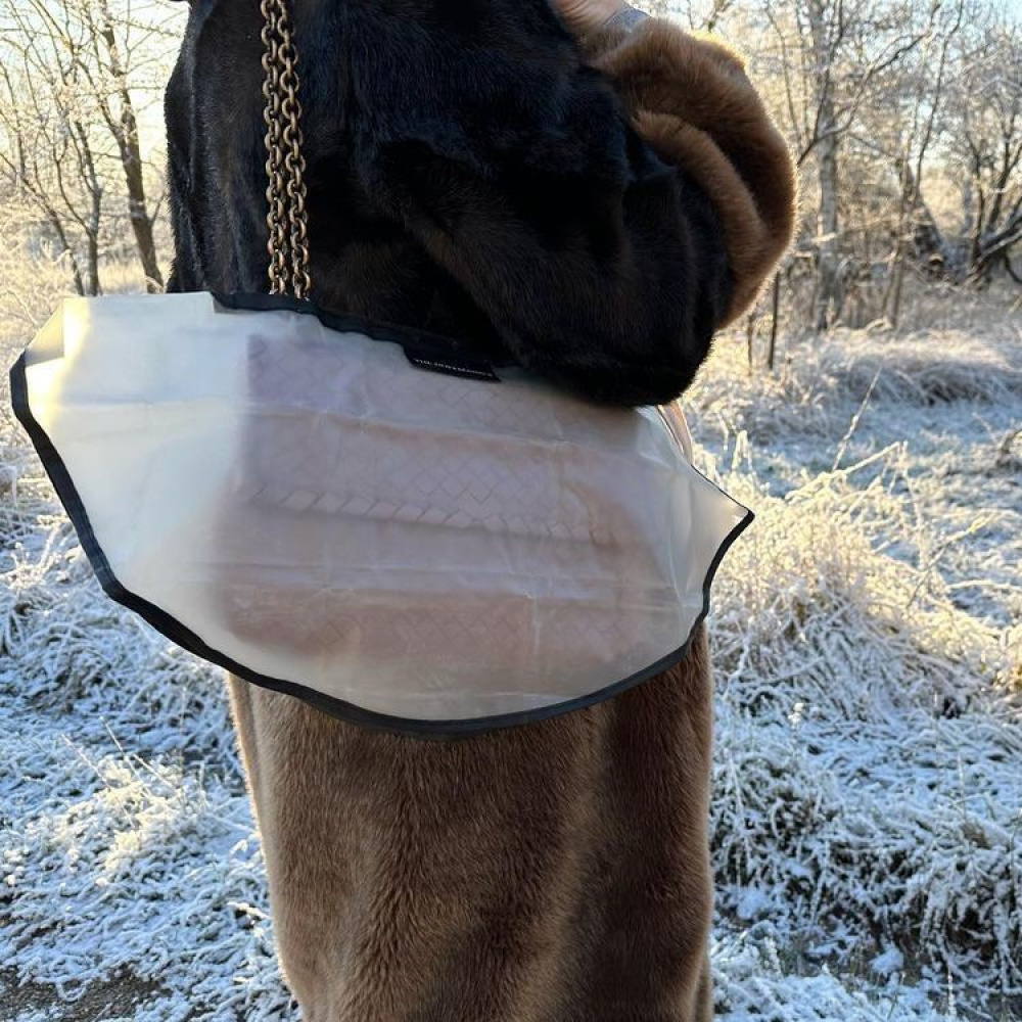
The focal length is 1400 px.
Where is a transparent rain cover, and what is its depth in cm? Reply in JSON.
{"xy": [369, 508], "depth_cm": 86.6}
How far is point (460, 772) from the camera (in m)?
0.95
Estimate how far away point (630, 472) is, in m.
0.94
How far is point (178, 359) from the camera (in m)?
0.87
